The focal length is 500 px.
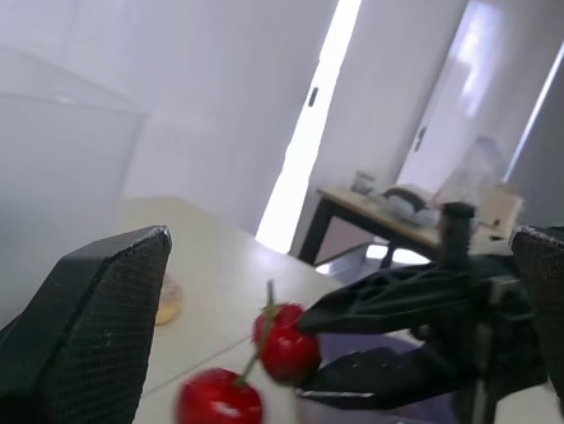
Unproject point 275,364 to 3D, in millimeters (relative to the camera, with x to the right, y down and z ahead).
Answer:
(-2, 53, 176)

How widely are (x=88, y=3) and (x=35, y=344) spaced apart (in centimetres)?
86.5

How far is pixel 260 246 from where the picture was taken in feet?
2.869

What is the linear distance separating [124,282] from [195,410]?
0.088m

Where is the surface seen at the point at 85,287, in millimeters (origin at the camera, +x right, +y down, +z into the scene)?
(-27, 10, 69)

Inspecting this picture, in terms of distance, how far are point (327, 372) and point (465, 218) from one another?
3.15 inches

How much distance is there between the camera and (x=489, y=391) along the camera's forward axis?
19.6 cm

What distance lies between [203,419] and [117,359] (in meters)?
0.084

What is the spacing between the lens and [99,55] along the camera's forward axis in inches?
33.30

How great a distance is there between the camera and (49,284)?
0.233 feet

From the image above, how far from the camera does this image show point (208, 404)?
150 millimetres

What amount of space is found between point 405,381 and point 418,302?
0.105 feet

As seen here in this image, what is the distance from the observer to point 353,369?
18.9cm

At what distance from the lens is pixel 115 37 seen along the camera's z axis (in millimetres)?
859

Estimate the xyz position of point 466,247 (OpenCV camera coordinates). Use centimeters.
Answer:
(7.5, 1.4, 20.2)

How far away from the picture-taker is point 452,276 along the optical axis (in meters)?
0.197

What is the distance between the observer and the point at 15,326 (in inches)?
2.51
